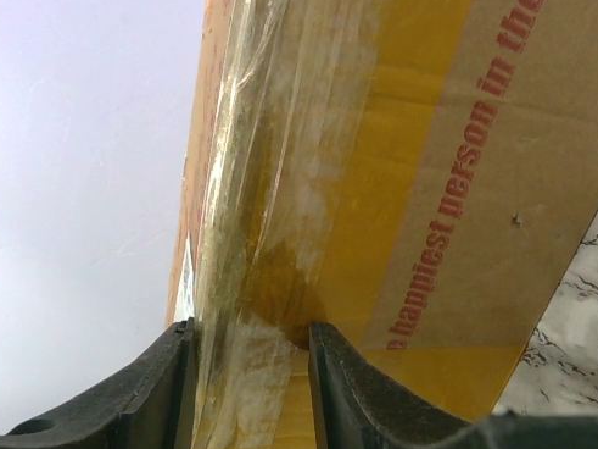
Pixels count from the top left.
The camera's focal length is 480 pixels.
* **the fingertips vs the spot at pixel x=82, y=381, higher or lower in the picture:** higher
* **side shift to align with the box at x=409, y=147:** right by 0.041 metres
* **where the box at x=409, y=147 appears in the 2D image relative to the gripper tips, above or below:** above
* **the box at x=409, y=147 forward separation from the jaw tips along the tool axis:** 0.026 metres
